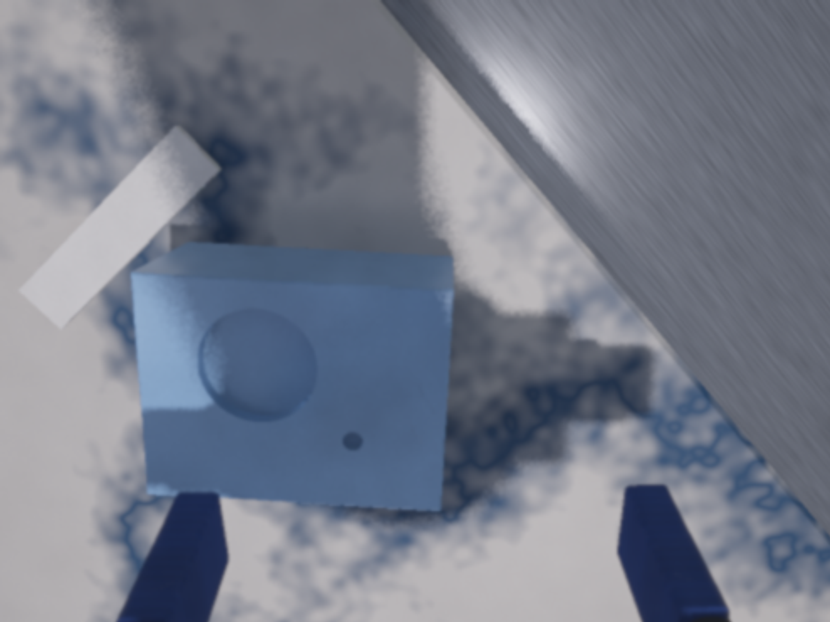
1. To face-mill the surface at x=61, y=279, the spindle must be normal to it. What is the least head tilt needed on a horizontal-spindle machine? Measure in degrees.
90
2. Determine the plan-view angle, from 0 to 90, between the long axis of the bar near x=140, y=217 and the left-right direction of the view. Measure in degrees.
43
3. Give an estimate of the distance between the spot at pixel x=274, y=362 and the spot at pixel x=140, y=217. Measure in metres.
0.07
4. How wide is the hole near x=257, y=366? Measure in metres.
0.03
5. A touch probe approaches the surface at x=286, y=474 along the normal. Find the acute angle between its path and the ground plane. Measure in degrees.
90
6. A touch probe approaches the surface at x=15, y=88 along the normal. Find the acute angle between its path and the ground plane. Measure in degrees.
90
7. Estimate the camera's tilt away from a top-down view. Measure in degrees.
16
